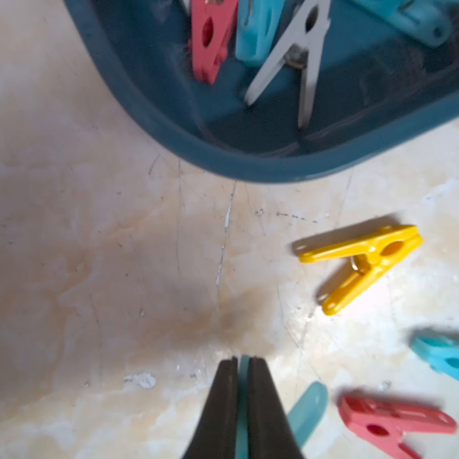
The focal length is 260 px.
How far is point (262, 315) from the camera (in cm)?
13.3
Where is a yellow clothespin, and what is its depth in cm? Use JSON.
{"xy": [378, 251], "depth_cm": 12.0}
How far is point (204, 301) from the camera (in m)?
0.132
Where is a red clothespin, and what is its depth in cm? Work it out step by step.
Location: (204, 18)
Endpoints: (191, 42), (229, 42)
Apparent size = 229 - 191 = 38 px
Physical size ≈ 1.7 cm
Distance from the camera = focal length · physical size / apparent size = 260 · 1.7 / 38 = 11.6 cm
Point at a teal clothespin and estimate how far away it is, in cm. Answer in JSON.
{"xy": [457, 357], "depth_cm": 12.4}
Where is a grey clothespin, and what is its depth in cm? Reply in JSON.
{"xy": [299, 48], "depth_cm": 11.4}
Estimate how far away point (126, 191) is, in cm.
12.9
